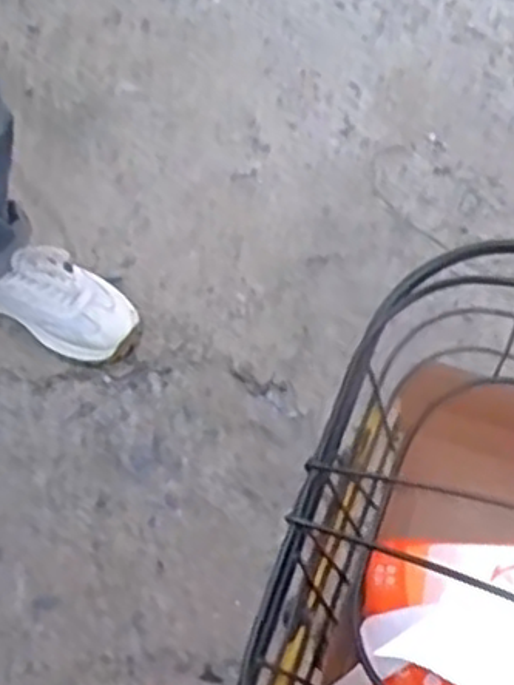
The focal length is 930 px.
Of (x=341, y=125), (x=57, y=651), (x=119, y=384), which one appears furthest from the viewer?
(x=341, y=125)

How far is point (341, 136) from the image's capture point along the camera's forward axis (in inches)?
52.27

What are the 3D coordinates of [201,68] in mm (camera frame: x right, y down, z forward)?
(-84, -414, 1396)

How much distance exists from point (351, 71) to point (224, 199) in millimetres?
290

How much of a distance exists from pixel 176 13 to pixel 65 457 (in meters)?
0.718

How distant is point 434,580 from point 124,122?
3.379 feet

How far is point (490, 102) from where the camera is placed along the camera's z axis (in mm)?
1388

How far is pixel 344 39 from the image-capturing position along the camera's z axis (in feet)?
4.634

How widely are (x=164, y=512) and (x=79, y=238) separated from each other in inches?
15.79

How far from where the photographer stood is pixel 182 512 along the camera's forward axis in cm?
113.0

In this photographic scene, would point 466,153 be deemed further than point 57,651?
Yes

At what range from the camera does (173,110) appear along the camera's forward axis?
1382mm

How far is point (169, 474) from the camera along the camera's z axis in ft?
3.745

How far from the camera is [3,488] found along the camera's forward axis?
1.150 m

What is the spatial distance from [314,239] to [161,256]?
211 mm

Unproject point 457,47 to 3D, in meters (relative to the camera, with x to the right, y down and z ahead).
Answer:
(0.312, -0.461, 1.405)

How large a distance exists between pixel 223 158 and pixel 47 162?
0.829 ft

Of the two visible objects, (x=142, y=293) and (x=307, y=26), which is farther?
(x=307, y=26)

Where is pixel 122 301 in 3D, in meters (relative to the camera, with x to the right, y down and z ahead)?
(-0.171, -0.054, 1.220)

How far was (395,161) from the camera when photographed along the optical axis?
132.1 centimetres

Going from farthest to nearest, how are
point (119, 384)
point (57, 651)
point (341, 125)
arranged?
point (341, 125) → point (119, 384) → point (57, 651)

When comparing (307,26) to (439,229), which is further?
(307,26)

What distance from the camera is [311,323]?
122.9cm
